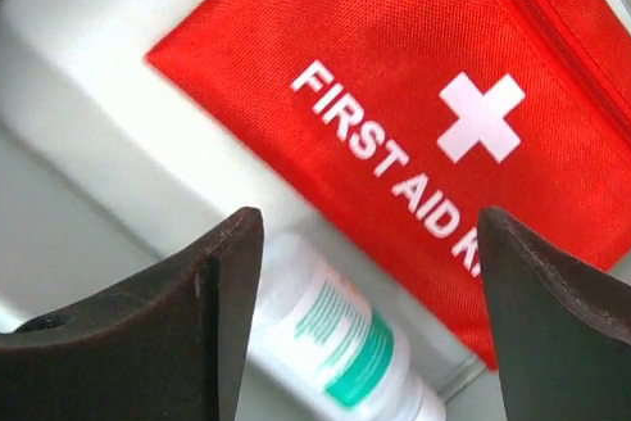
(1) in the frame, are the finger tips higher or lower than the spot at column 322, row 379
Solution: higher
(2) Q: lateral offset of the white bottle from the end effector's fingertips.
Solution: 0.5 inches left
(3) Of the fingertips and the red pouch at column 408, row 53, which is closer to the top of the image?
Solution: the red pouch at column 408, row 53
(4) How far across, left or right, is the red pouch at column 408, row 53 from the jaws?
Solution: 0.5 inches right
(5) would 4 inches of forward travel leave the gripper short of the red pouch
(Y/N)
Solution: N
